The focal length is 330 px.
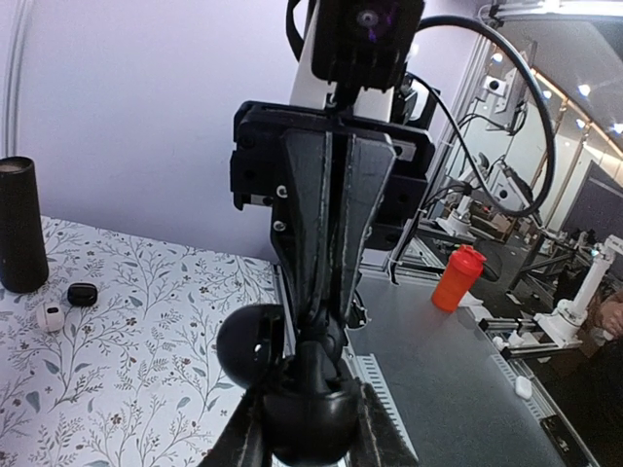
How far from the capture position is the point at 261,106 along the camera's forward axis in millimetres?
153

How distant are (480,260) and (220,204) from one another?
63.0cm

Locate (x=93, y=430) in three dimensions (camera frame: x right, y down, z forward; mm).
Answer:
(-254, 239, 287)

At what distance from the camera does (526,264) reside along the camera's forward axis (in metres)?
3.135

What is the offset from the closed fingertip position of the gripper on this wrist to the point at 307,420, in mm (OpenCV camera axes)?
(-1, -9, -28)

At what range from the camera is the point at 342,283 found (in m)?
0.111

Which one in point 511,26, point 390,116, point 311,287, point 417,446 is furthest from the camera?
point 511,26

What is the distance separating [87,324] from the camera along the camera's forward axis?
0.421m

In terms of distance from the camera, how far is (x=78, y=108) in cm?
56.9

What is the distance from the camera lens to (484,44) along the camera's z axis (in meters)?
0.631

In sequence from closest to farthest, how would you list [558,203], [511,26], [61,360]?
[61,360] → [511,26] → [558,203]

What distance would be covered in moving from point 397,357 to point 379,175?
0.544m

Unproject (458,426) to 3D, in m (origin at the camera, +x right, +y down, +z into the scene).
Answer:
(0.255, 0.335, 0.454)

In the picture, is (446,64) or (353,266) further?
(446,64)

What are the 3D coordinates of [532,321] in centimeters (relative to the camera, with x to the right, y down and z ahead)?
(69.8, 28.8, 84.2)

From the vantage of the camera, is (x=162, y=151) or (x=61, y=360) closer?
(x=61, y=360)

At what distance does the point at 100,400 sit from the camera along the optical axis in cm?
32.7

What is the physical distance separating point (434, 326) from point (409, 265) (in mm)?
291

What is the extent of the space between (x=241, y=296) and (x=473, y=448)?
1.652ft

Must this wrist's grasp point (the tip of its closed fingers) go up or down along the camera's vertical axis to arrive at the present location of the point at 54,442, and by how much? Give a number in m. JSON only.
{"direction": "down", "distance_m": 0.193}

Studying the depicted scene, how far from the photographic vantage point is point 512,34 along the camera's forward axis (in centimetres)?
57.9

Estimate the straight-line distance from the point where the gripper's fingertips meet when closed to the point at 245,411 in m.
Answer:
0.028

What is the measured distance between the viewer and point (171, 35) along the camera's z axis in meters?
0.547

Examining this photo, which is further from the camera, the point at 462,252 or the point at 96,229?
the point at 462,252

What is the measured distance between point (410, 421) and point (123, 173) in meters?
0.745

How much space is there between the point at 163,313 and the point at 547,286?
11.786ft

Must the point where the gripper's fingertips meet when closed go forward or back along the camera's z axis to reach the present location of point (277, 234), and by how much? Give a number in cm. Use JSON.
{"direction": "forward", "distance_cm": 7.2}
